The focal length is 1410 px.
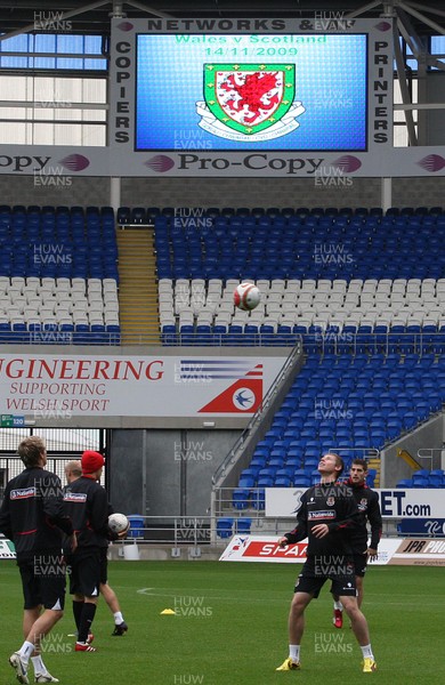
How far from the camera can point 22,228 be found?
44469mm

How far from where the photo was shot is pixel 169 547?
32594 millimetres

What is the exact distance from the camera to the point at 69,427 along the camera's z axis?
37719 millimetres

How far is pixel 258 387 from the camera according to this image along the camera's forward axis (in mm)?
38500

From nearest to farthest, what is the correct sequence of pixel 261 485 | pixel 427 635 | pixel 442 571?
pixel 427 635 → pixel 442 571 → pixel 261 485

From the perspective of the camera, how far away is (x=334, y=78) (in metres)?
43.6

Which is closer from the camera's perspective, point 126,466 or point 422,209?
point 126,466

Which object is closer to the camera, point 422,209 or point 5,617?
point 5,617

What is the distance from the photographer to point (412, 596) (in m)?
21.1

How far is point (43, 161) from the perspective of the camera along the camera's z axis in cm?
4484

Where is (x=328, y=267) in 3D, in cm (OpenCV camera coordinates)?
(323, -229, 4312)

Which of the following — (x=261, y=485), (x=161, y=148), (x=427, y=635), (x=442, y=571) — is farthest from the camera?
(x=161, y=148)

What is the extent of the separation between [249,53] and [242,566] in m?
20.0

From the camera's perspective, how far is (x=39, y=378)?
3788 centimetres

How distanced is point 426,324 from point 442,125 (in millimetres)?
10907

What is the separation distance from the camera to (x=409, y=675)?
11.8 m

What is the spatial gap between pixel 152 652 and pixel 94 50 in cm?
3732

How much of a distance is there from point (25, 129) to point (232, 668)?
37734mm

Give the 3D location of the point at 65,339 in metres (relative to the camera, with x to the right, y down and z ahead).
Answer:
(-4.36, -0.08, 39.12)

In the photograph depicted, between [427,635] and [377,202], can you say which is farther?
[377,202]

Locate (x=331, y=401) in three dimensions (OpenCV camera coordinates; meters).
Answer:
(2.89, 1.56, 37.31)

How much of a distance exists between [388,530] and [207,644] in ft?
59.5

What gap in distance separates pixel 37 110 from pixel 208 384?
14751 millimetres
